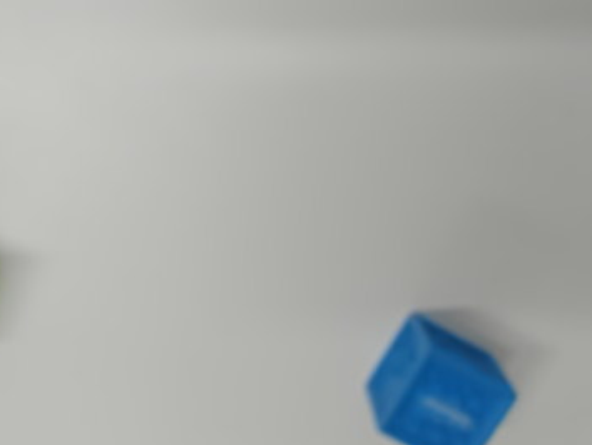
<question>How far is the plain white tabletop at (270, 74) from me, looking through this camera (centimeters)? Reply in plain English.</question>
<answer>The z-distance from the camera to the plain white tabletop at (270, 74) is 44.3 cm.</answer>
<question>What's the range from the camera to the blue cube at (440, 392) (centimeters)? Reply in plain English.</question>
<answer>Looking through the camera, the blue cube at (440, 392) is about 43.5 cm away.</answer>
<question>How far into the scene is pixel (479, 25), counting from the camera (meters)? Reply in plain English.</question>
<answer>Pixel (479, 25) is at a depth of 0.440 m.</answer>
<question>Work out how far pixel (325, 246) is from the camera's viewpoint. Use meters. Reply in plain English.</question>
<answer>Pixel (325, 246) is at a depth of 0.468 m.</answer>
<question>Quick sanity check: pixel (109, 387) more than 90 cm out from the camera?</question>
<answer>no</answer>
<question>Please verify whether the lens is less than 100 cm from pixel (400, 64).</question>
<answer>yes</answer>
